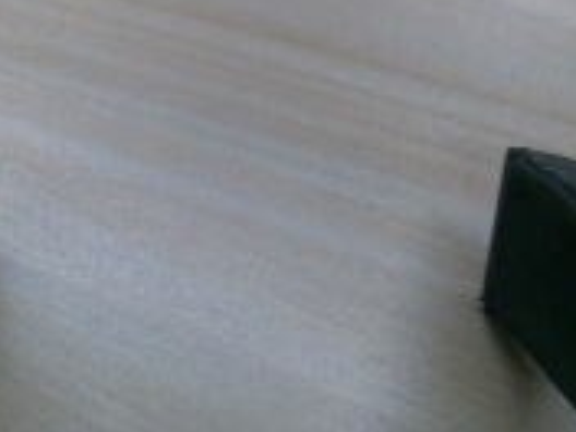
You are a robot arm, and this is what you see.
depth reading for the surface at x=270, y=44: 124 mm
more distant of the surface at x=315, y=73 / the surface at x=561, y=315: The surface at x=315, y=73
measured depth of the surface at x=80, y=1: 122 mm
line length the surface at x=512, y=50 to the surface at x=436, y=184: 32 mm
